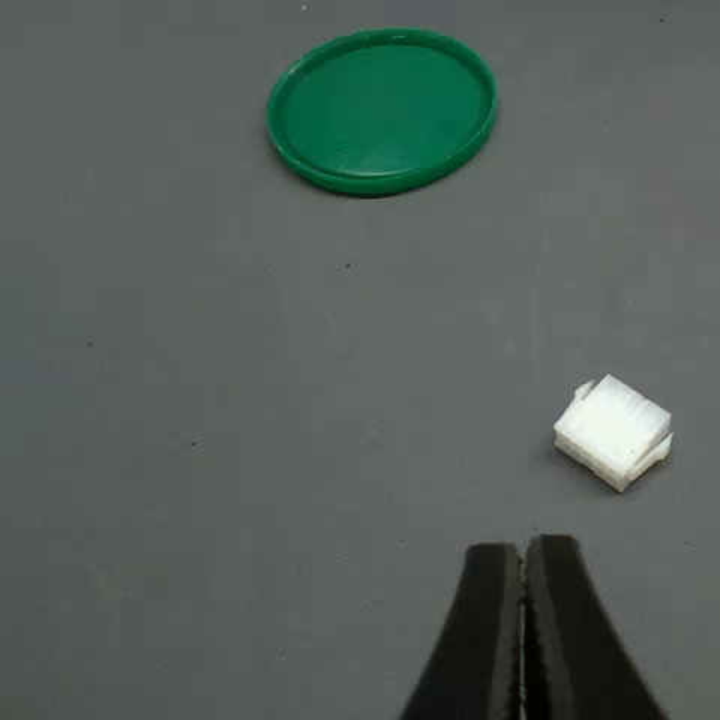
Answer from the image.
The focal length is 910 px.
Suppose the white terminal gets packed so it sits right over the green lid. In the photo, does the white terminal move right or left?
Left
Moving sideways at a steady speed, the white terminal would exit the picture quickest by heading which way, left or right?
Right
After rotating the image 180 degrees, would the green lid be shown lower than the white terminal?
Yes
